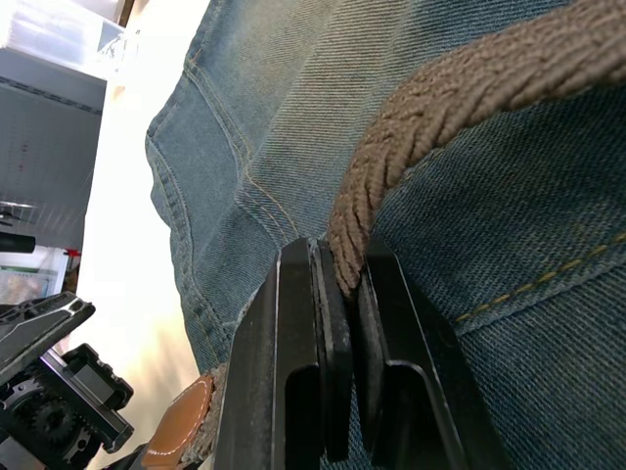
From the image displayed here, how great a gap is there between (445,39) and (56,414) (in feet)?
0.705

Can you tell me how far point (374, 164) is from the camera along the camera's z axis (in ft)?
0.238

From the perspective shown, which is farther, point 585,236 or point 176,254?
point 176,254

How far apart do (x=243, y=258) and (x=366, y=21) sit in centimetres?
9.3

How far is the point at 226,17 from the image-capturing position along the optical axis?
0.242 metres

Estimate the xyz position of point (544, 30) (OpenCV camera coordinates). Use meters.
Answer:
(0.038, -0.032, 0.062)

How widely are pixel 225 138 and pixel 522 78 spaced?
169 mm

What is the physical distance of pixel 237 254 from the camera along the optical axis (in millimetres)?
152

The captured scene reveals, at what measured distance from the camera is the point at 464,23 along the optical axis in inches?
3.71

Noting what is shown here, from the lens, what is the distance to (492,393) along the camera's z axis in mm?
78

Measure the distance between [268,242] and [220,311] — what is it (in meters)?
0.039

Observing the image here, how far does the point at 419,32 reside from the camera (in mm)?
105

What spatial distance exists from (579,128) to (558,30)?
0.019 meters

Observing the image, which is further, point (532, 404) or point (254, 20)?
point (254, 20)

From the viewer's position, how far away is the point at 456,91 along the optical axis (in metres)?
0.066

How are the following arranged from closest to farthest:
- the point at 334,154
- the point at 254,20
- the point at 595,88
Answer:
the point at 595,88 < the point at 334,154 < the point at 254,20

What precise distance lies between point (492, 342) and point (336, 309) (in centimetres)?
3.8

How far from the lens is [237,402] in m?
0.056

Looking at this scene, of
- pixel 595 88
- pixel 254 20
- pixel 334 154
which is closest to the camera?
pixel 595 88

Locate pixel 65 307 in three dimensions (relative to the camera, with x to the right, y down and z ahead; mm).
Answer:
(-101, 32, 155)

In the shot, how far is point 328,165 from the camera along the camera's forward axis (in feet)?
0.406

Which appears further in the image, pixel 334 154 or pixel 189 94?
pixel 189 94

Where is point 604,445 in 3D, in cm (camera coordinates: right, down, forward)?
(5.0, 3.7, 6.5)
